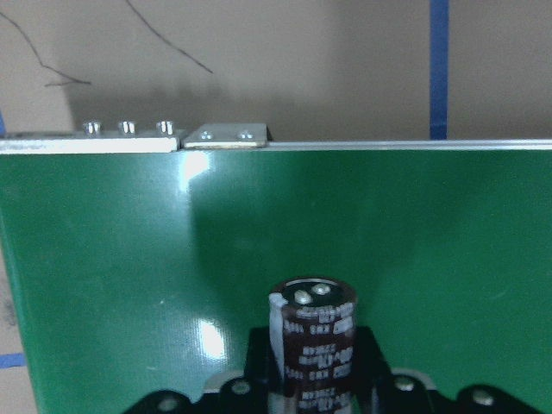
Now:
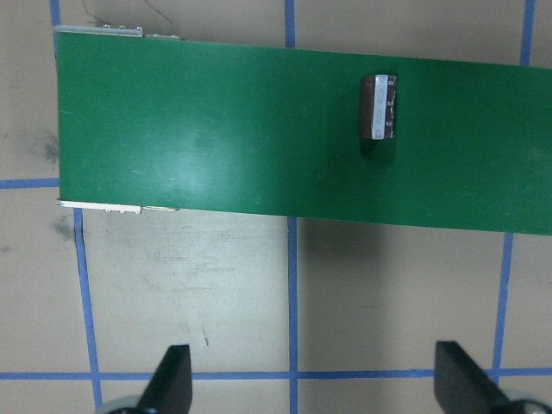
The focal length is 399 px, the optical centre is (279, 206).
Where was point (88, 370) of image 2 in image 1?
out of view
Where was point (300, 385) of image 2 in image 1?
out of view
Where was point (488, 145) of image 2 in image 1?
out of view
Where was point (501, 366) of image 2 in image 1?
out of view
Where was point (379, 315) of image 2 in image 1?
out of view
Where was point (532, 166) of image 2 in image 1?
out of view
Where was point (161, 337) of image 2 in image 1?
out of view
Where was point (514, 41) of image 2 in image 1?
out of view
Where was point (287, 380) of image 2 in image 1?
out of view
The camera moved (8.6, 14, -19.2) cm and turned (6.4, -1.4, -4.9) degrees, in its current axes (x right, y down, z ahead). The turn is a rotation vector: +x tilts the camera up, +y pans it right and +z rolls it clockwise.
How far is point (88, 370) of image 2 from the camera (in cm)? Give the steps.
Match in image 1: out of view, so can't triangulate
Depth by eye ≈ 48.4 cm
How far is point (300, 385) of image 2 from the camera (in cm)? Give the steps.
Match in image 1: out of view, so can't triangulate
Depth by eye ≈ 48.3 cm
